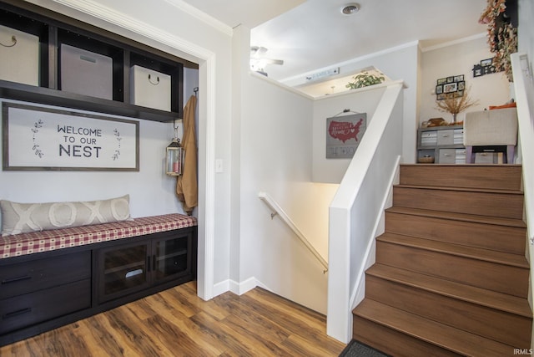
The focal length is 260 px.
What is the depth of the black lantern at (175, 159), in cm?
267.6
